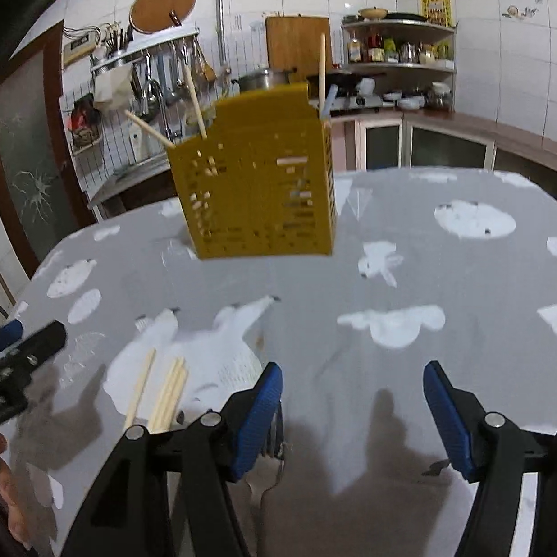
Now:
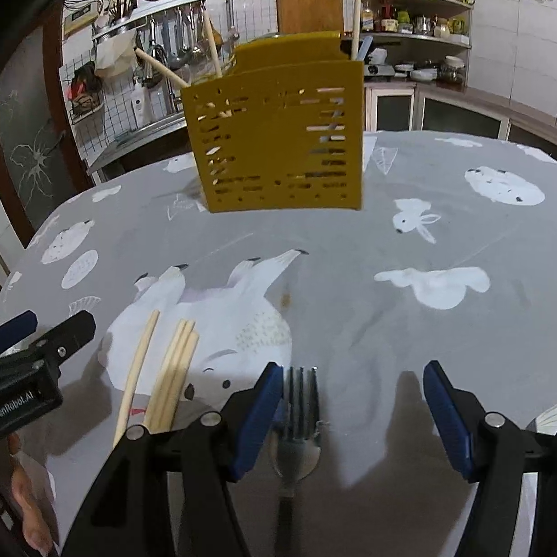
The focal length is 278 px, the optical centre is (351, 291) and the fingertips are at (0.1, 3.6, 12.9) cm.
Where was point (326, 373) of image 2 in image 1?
[291, 405]
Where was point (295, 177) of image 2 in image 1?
[271, 228]
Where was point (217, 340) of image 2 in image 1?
[203, 375]
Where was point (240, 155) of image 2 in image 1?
[223, 209]
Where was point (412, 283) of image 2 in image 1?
[370, 324]
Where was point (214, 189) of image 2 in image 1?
[202, 239]
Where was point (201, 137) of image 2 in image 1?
[187, 192]
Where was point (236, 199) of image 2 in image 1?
[221, 248]
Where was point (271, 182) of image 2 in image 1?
[251, 233]
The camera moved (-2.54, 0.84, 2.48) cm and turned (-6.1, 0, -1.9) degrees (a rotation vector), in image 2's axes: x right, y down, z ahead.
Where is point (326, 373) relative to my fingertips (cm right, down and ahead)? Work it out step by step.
Same point in image 1: (291, 405)
Lens distortion: too large to triangulate
Estimated depth ≈ 13.5 cm
Right of the camera = (x - centre x) × depth / focal length = (326 - 351) × 13.5 / 278 = -1.2 cm
Down from the camera = (y - centre y) × depth / focal length = (373 - 291) × 13.5 / 278 = 4.0 cm
From the fingertips = (right, down, depth) - fingertips = (-1.2, 4.0, 13.5) - (0.1, 3.6, 12.9) = (-1.3, 0.4, 0.6) cm
Between the fingers? yes
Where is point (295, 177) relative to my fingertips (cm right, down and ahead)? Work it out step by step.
Same point in image 1: (271, 228)
Lens distortion: small
With the camera's turn undone = (271, 228) rotated by (6.1, 0, 1.9) degrees = (271, 193)
Parallax in x = 271 - 295 = -24 px
Pixels from centre = 271 - 351 = -80 px
Depth = (focal length × move right - pixels from centre × move ahead) / parallax = (278 × (-2.54) - (-80) × 2.48) / (-24) = (-706.12 - (-198.4)) / (-24) = -507.72 / (-24) = 21.2 cm
Right of the camera ≈ -4.6 cm
Down from the camera ≈ -9.4 cm
From the fingertips = (right, down, depth) - fingertips = (-4.6, -9.4, 21.2) - (0.1, 3.6, 12.9) = (-4.7, -13.0, 8.3) cm
Between the fingers? no
